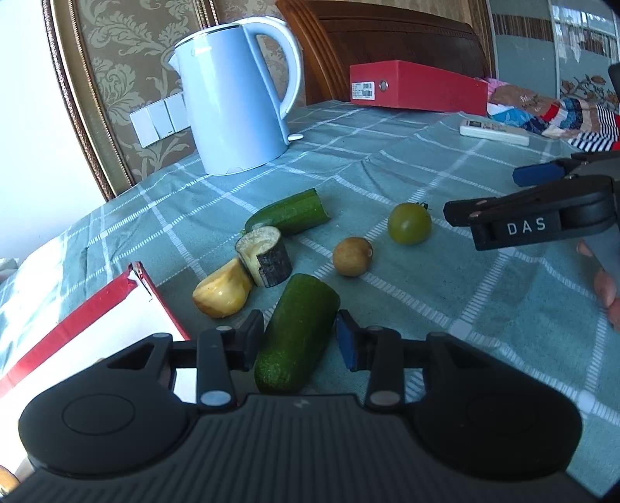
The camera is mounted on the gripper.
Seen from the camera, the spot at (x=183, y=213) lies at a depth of 0.349 m.
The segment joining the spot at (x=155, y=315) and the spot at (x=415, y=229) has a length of 0.214 m.
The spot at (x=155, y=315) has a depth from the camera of 0.207 m.
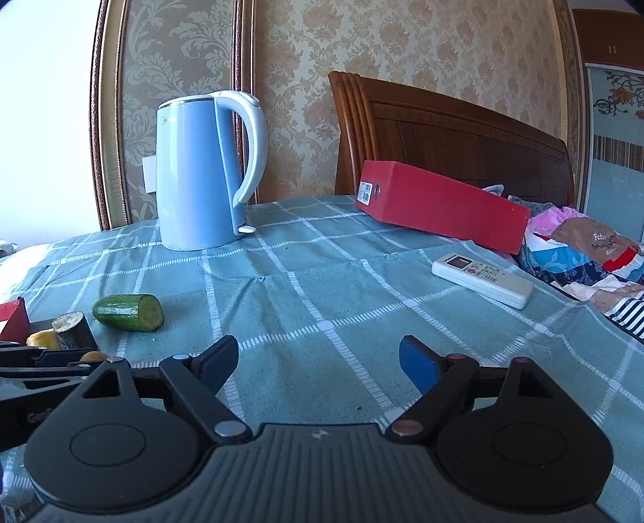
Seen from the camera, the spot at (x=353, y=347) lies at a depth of 0.228 m.
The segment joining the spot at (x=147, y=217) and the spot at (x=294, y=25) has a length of 0.667 m.
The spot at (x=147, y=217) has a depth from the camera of 0.651 m.
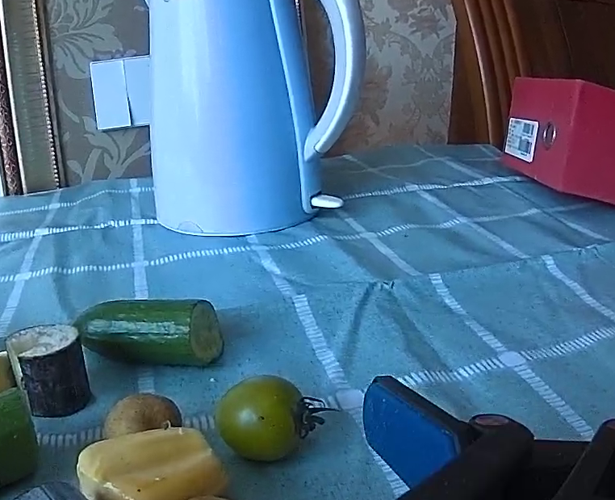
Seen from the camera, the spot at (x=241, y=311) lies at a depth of 0.348 m.
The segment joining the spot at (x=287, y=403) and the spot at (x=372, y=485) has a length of 0.046 m.
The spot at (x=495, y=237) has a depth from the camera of 0.466 m.
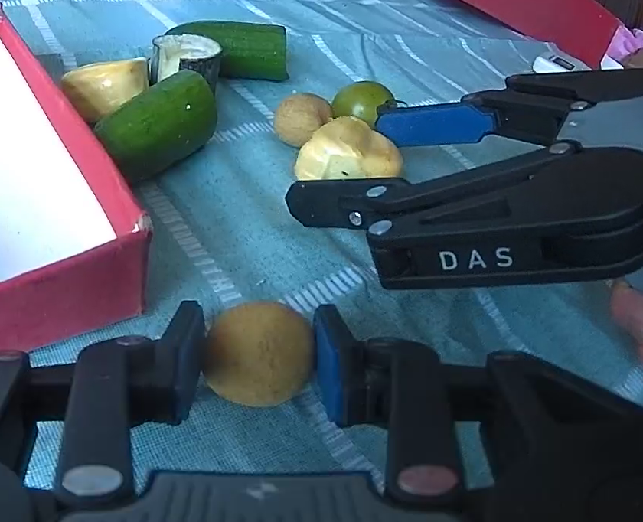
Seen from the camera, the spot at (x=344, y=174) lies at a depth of 0.241 m.
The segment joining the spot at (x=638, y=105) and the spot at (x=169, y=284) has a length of 0.175 m.
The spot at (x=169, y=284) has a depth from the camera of 0.186 m.
